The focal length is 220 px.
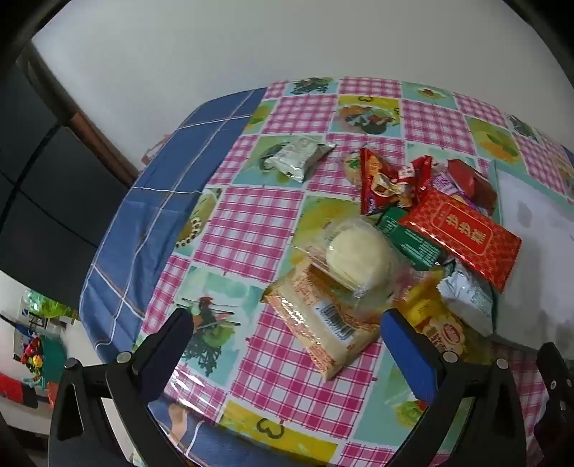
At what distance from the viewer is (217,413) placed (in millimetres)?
170

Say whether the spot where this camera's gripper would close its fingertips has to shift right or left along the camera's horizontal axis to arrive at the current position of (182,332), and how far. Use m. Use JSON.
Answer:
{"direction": "left", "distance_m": 0.048}

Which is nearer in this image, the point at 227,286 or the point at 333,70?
the point at 227,286

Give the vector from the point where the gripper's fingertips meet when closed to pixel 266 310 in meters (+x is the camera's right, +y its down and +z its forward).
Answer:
(-0.020, 0.030, 0.088)

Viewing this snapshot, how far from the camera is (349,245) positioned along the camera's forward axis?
0.178 meters

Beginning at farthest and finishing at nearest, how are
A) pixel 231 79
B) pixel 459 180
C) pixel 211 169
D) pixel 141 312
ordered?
1. pixel 231 79
2. pixel 211 169
3. pixel 141 312
4. pixel 459 180

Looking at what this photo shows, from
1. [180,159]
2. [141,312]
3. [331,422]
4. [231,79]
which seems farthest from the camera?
[231,79]

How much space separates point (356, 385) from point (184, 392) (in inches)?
7.23

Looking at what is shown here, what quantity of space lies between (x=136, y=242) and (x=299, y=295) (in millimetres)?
327

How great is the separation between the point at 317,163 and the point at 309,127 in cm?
9.1

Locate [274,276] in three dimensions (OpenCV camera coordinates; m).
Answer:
(-0.013, 0.031, 0.233)

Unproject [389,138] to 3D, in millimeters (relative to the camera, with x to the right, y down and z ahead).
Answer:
(154, -161, 274)

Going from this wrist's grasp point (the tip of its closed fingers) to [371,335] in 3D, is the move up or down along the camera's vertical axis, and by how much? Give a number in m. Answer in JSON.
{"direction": "down", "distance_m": 0.038}

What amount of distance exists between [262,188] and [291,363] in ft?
0.724

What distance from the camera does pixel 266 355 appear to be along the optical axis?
7.63 inches

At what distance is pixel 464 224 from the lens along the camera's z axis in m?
0.149

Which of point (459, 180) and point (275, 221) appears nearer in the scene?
point (459, 180)

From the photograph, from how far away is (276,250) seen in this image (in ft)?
0.812

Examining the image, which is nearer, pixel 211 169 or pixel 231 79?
pixel 211 169

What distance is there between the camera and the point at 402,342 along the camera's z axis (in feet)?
0.268

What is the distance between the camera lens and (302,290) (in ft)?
0.594

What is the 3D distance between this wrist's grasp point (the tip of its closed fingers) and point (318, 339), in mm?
56

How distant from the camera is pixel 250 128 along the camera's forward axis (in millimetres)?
383

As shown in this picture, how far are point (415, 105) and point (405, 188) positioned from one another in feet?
0.821

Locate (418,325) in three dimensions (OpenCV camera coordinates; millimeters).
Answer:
(99, 59, 136)

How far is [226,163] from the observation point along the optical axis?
0.353 m

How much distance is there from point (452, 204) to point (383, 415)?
200 mm
